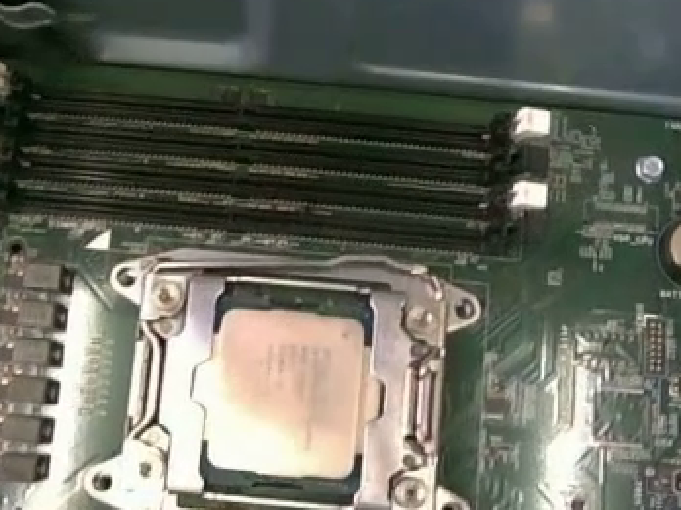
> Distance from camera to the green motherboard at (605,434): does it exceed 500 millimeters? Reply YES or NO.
NO
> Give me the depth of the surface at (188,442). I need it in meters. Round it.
About 0.20 meters
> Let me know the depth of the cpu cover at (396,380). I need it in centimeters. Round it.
About 21 centimeters
